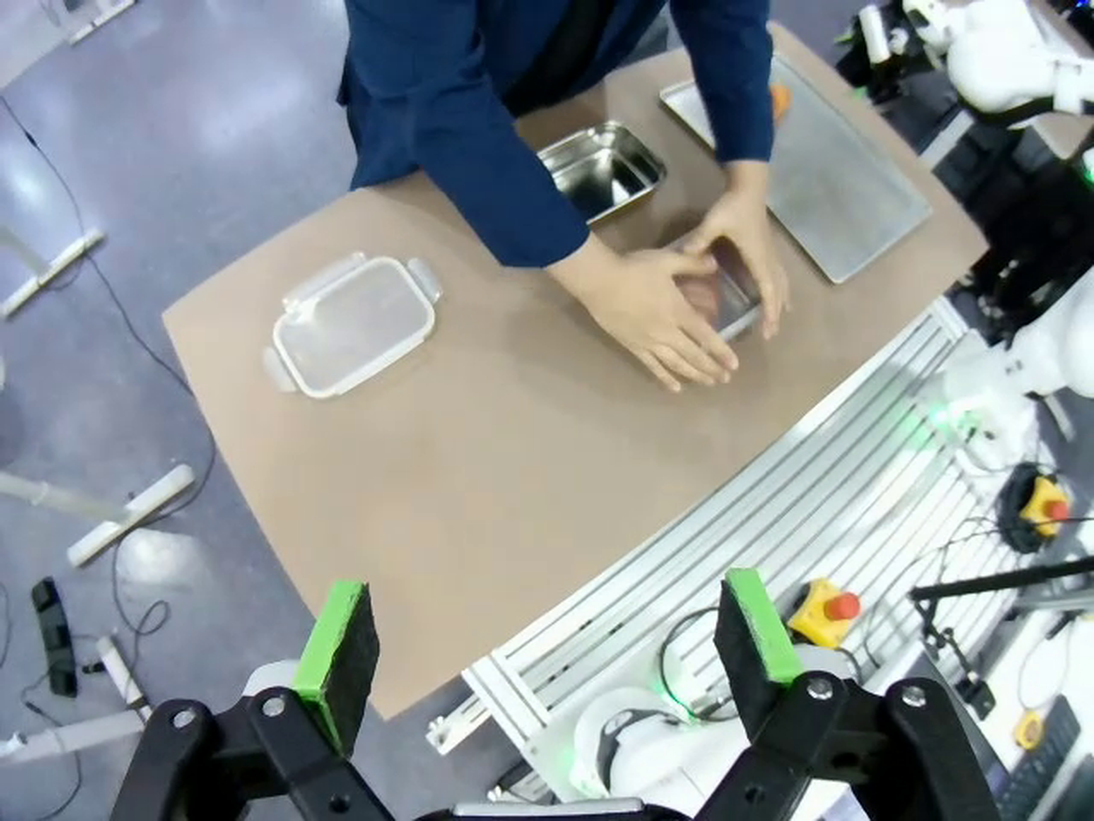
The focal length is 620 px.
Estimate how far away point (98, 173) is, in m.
1.763
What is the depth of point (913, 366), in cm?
94.9
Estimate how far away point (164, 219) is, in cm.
172.5
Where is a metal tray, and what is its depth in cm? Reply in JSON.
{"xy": [602, 166], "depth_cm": 83.5}
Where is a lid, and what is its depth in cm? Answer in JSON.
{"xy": [363, 312], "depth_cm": 73.5}
